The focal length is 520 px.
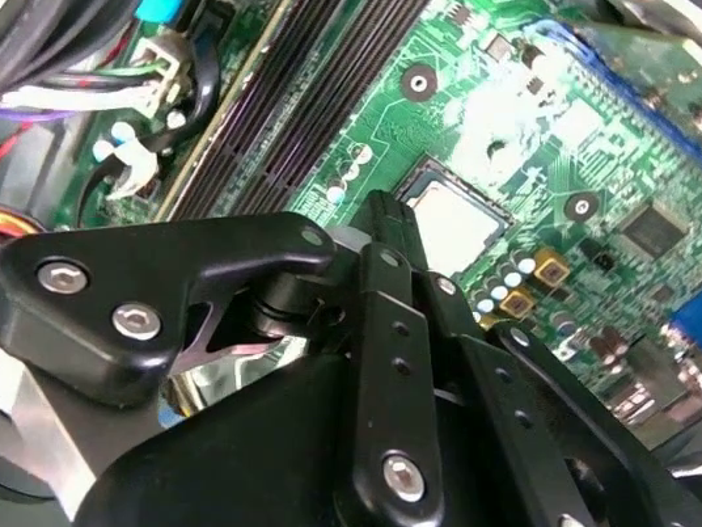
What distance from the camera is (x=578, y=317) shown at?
21.4 centimetres

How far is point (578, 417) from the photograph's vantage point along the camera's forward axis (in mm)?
105

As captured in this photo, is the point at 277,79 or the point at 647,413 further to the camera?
the point at 647,413

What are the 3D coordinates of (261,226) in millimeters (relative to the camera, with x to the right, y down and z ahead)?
(-19, -8, 107)

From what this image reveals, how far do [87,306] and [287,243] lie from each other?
0.045 m

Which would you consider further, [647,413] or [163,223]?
[647,413]

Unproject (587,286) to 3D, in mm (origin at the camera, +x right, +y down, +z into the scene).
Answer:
(94, 9, 205)

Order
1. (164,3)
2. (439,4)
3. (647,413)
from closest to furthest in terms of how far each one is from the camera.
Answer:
1. (164,3)
2. (439,4)
3. (647,413)

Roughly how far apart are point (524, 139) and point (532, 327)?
0.081m

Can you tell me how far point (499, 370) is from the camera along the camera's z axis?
9.6 centimetres

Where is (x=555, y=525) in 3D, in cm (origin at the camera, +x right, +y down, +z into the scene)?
(2.6, 3.4, 6.7)

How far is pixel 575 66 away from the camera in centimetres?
16.2

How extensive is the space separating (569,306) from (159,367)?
18.2cm

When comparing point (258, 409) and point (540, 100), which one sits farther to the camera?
point (540, 100)

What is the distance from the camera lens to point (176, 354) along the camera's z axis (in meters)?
0.071

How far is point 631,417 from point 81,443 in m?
0.234

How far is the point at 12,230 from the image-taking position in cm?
15.9

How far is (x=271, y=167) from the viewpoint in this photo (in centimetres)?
17.5

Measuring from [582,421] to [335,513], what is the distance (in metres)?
0.064

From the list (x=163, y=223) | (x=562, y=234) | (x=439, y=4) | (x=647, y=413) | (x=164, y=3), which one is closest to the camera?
(x=163, y=223)

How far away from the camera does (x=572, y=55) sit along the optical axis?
0.159m

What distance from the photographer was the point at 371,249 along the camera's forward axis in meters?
0.119
